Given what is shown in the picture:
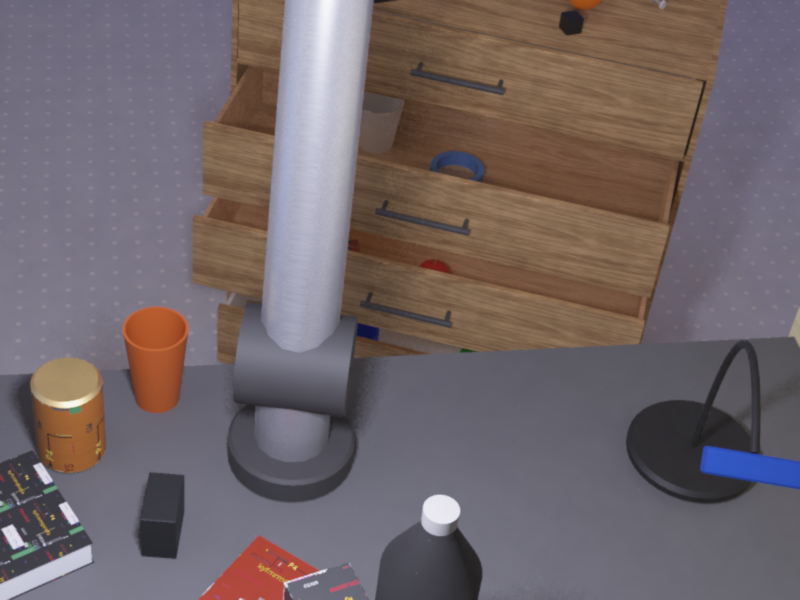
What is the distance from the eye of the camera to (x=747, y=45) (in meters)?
4.01

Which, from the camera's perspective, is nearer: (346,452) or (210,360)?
(346,452)

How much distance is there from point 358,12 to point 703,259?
2.11 m

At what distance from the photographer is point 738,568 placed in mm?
1575

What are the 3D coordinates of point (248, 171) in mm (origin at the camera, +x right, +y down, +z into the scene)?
(-254, -215, 2453)

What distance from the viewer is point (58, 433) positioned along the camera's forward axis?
1541 millimetres

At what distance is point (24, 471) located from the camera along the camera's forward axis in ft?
5.06

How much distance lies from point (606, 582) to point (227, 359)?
1465 mm

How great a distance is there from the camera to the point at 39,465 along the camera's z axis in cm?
154.9

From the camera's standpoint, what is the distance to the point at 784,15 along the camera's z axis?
163.32 inches

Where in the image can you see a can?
(68, 414)

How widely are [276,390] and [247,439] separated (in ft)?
0.42

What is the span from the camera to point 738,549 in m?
1.59

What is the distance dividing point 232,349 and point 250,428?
49.76 inches

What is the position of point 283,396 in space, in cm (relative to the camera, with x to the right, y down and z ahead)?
(-11.9, 9.9, 149.7)

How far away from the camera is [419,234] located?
2.45 metres

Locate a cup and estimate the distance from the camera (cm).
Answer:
[156,365], 160.2 cm

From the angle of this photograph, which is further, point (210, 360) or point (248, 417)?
point (210, 360)

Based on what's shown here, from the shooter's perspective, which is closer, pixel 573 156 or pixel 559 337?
pixel 559 337
